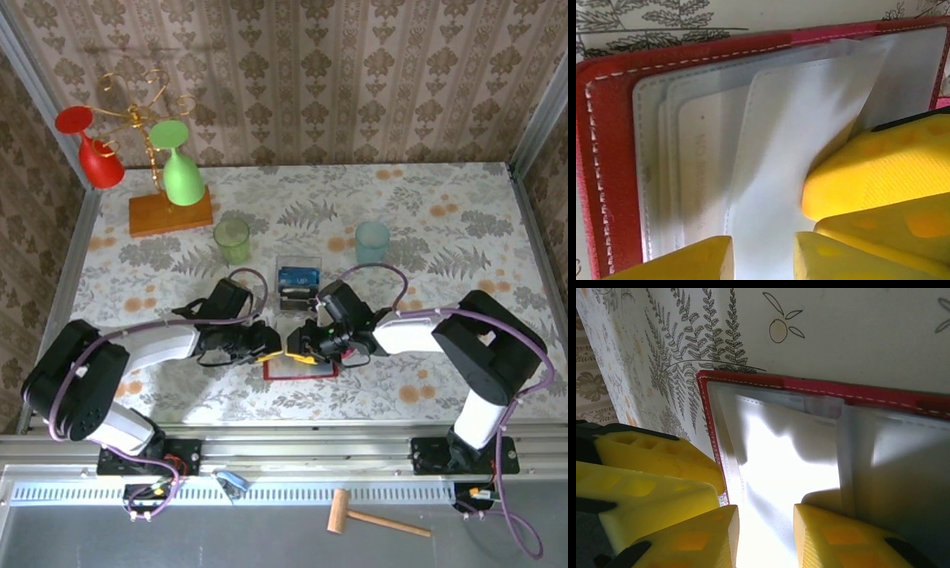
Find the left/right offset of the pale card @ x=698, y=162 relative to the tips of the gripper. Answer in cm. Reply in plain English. 1.7 cm to the left, more or less.
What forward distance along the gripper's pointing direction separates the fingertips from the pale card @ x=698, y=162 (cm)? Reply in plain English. Estimated 1.0 cm.
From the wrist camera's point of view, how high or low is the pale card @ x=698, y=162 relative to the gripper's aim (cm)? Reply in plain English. The pale card @ x=698, y=162 is 2.0 cm up.
